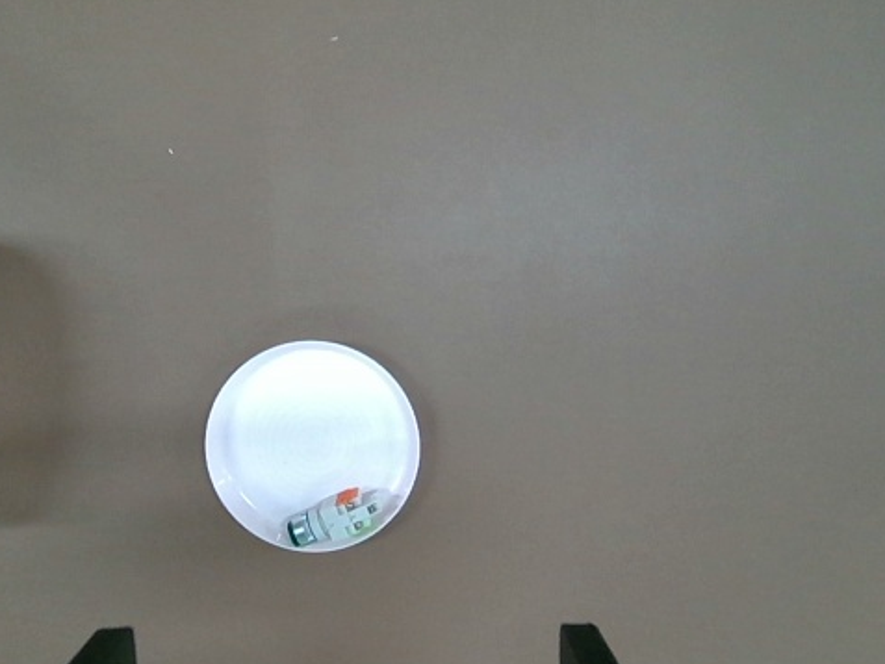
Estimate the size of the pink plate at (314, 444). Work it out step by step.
Real size ≈ 18.6 cm
Edge pixels: (205, 446), (420, 446)
Apparent size = 420 - 205 = 215 px
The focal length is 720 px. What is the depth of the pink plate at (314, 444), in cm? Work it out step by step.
Depth = focal length · real size / apparent size = 720 · 18.6 / 215 = 62.3 cm
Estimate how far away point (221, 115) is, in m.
0.61
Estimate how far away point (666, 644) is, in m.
0.65
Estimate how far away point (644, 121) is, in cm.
60.2
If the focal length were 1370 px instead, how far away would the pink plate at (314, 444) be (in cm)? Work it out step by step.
Depth = focal length · real size / apparent size = 1370 · 18.6 / 215 = 118.5 cm
